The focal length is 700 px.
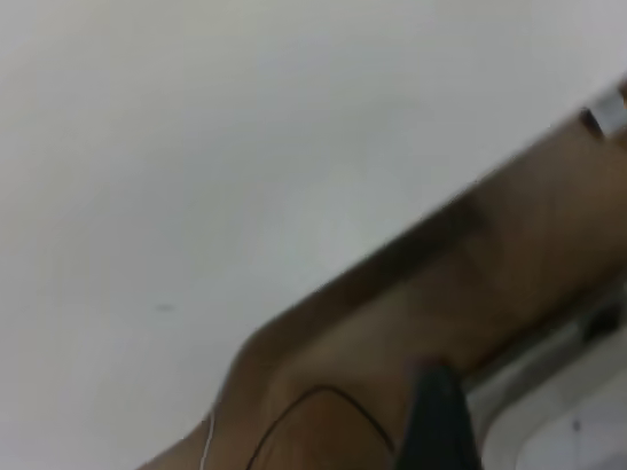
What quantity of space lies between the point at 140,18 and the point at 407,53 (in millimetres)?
142

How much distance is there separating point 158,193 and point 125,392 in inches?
4.09

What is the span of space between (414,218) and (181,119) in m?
0.134

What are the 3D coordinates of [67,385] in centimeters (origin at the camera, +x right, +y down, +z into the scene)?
(-12.4, 7.7, 36.2)

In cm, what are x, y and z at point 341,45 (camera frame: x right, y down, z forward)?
(1.5, -10.3, 38.3)

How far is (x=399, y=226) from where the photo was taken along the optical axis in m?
0.376

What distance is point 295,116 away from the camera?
0.379 meters

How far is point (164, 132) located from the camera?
14.70 inches

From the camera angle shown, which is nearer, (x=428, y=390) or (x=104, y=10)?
(x=428, y=390)

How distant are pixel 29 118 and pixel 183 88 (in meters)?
0.079

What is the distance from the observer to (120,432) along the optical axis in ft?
1.173

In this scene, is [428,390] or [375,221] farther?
[375,221]

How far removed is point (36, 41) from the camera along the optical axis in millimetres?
368

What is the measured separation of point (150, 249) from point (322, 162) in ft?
0.334

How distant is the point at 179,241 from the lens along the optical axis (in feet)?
1.221

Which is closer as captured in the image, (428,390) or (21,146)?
(428,390)

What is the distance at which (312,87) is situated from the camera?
1.249ft

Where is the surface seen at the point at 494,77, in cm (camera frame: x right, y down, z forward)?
(10.1, -8.8, 39.1)

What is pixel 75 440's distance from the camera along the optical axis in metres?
0.357

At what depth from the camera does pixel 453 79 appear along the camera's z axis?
387 millimetres

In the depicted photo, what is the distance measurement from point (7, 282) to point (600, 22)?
352mm
